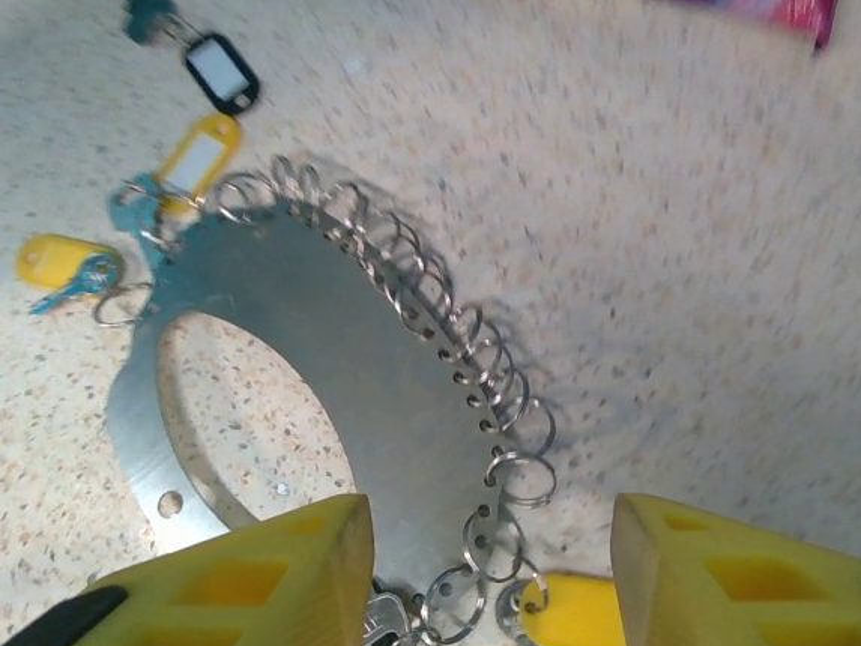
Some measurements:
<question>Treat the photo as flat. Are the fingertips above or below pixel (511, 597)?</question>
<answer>In the photo, the fingertips are above pixel (511, 597).</answer>
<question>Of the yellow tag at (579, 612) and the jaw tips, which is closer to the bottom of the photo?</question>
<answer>The yellow tag at (579, 612) is closer to the bottom edge than the jaw tips.</answer>
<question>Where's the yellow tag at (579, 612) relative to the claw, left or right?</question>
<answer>Right, no doubt.</answer>
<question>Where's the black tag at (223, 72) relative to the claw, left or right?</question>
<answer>Left, no doubt.</answer>
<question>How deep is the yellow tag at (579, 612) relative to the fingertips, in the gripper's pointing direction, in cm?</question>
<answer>It's 5 cm.</answer>
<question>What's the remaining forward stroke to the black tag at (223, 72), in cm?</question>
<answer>21 cm more.</answer>
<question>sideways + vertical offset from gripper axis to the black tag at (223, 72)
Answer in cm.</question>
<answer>Shift 12 cm left and 5 cm up.</answer>
